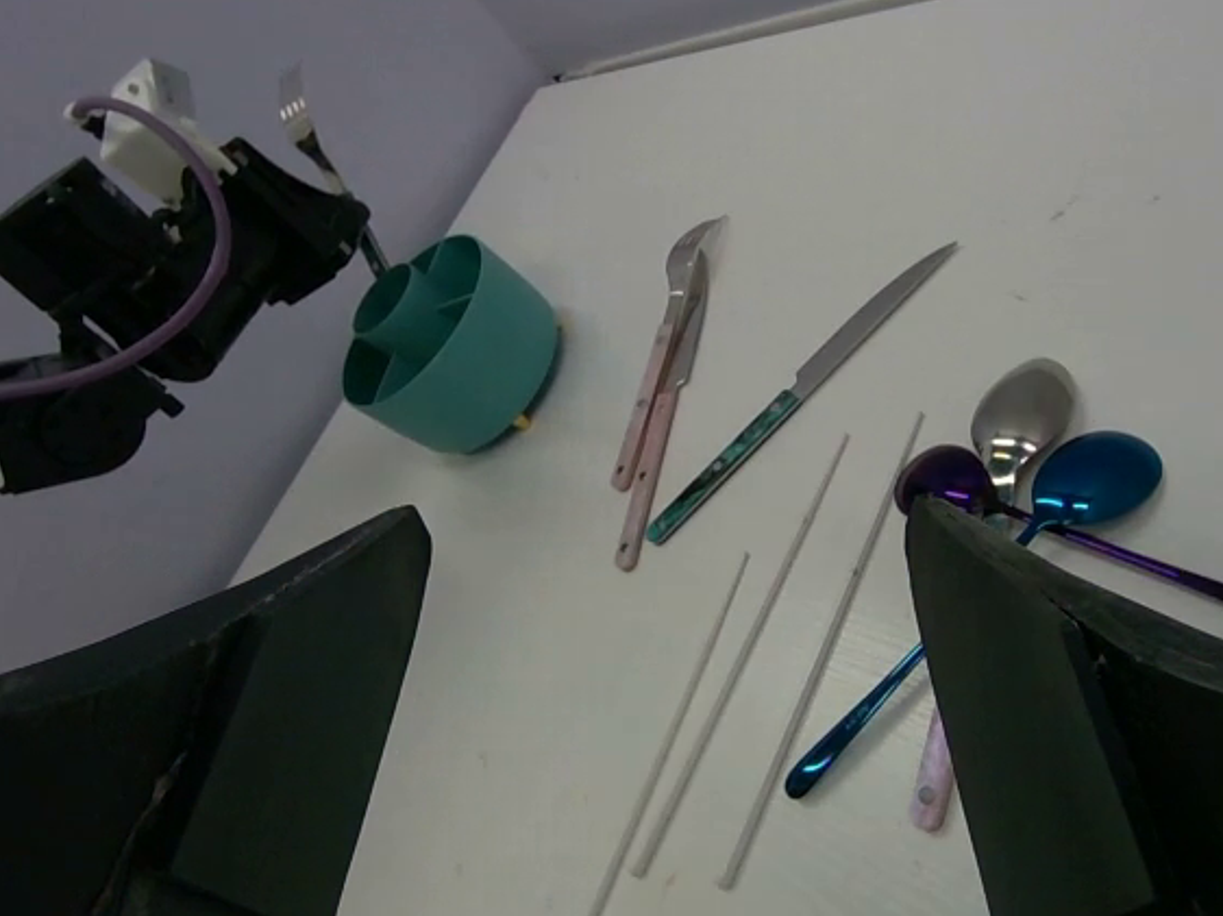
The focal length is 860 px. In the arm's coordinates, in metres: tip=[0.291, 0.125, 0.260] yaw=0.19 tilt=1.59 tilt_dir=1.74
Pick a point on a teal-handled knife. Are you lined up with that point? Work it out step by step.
Teal-handled knife: pixel (893, 294)
Where the gripper would land if lowered vertically: (1071, 832)
Error right in the picture ≈ -0.013 m
Error up in the picture ≈ 0.271 m
Picture right, in the arm's axes = (cos(yaw), sin(yaw)) = (cos(0.19), sin(0.19)) = (0.982, 0.189)
Picture up, in the arm's axes = (-sin(yaw), cos(yaw)) = (-0.189, 0.982)
Move = error right × picture right + error up × picture up = -0.013 × (0.982, 0.189) + 0.271 × (-0.189, 0.982) = (-0.064, 0.264) m
Goal = tip + move = (0.291, 0.125) + (-0.064, 0.264) = (0.227, 0.389) m
Length of the move = √((-0.064)² + 0.264²) = 0.272 m
Lined up (within 0.02 m)? 0.272 ≥ 0.02, so no
